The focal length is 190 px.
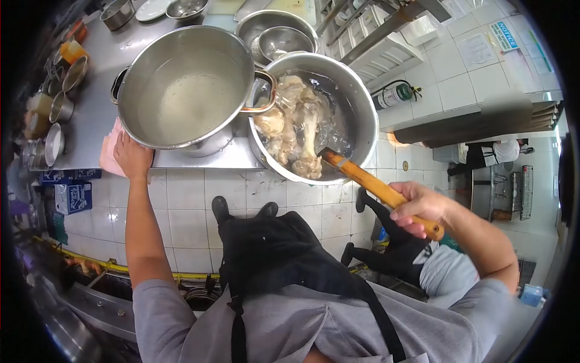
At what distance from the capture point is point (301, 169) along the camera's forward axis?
38.7 centimetres

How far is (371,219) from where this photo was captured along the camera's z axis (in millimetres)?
1686

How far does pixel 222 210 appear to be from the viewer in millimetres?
1244

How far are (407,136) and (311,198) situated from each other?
1.37 meters

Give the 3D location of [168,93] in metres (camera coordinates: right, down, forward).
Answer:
(-0.248, -0.174, 0.289)

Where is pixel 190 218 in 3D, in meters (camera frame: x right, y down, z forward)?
(-0.723, 0.287, 1.187)

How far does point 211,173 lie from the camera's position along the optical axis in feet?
4.03

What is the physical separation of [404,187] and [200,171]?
1.25 meters

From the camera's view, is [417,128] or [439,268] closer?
[439,268]

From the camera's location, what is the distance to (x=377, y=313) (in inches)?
7.17

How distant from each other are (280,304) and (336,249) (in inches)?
58.20

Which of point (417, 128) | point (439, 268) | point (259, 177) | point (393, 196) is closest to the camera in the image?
point (393, 196)

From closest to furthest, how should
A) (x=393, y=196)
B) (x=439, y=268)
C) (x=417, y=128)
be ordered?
(x=393, y=196) → (x=439, y=268) → (x=417, y=128)

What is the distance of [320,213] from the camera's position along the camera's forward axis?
1.51m

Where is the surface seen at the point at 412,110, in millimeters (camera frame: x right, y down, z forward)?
(1002, -561, 1205)

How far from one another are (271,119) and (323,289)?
13.13 inches

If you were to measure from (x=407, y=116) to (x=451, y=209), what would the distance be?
1375 mm

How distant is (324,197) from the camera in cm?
151.3

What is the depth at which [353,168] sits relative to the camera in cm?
35.8

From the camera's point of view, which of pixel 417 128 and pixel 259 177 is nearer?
pixel 259 177

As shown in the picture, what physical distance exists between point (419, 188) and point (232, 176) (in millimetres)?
1205

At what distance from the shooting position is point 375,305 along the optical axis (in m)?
0.20
